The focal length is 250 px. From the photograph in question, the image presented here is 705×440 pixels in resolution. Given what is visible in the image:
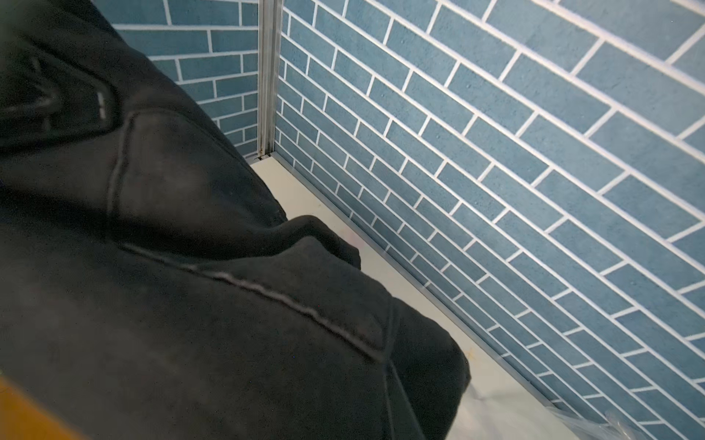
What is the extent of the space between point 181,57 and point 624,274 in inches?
30.11

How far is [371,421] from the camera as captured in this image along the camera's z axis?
0.207 feet

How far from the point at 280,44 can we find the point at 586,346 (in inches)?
31.96

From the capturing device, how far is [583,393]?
464 mm

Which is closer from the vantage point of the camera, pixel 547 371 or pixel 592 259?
pixel 592 259

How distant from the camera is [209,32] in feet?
1.415

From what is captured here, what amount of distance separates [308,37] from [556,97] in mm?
446

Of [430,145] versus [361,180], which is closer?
[430,145]

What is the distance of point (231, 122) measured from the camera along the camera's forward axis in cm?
57.9

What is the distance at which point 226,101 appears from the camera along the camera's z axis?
1.762ft

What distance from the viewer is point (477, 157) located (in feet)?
1.382

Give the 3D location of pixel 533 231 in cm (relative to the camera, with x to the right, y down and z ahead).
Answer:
(29.5, 0.5, 41.1)

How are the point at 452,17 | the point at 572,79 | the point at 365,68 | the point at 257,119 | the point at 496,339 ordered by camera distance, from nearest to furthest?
the point at 572,79 < the point at 452,17 < the point at 365,68 < the point at 496,339 < the point at 257,119

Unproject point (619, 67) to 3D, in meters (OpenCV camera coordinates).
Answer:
(0.304, -0.173, 0.284)

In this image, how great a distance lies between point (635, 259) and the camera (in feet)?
1.123

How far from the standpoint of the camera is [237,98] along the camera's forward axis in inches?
21.80

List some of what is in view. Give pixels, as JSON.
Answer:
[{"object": "black trousers", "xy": [191, 305]}]

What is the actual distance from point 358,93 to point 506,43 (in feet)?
0.840
